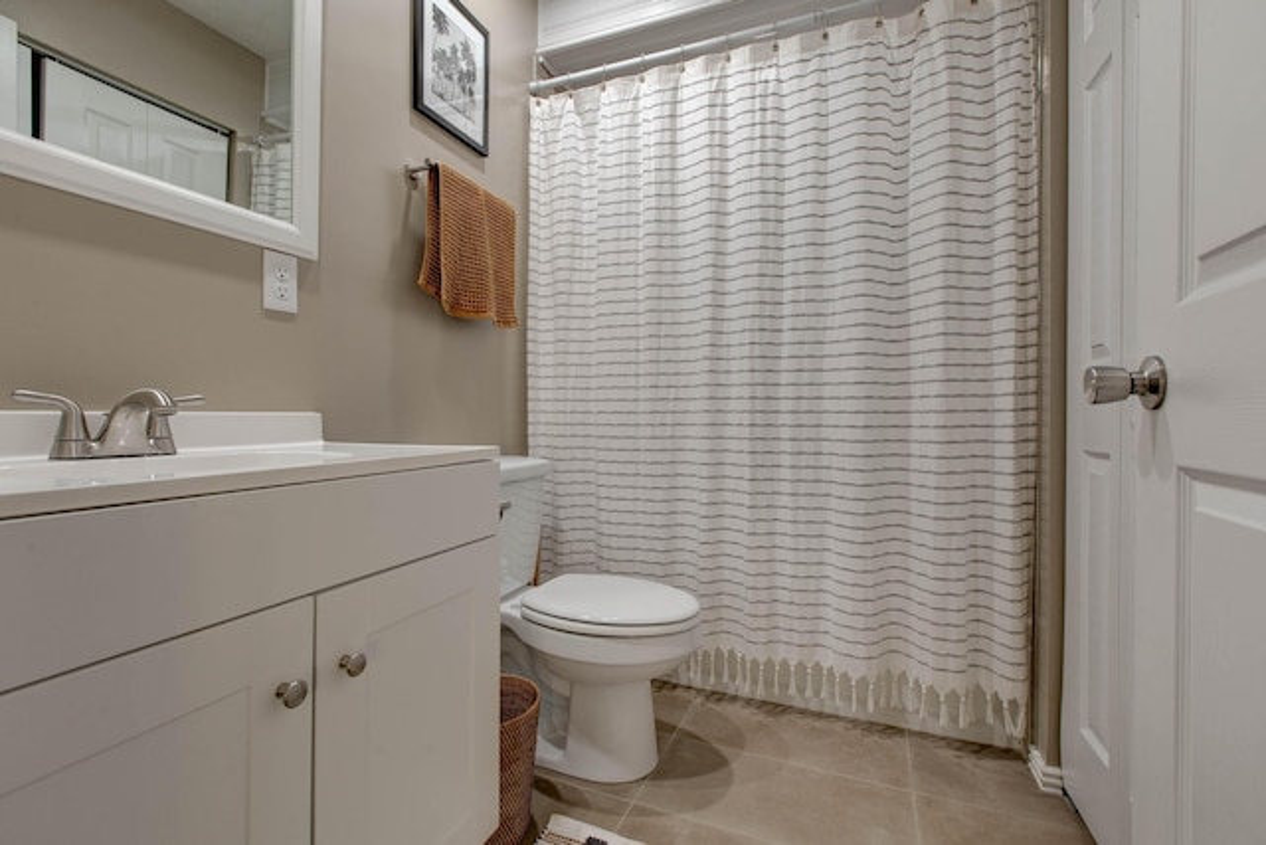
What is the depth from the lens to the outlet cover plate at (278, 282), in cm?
114.4
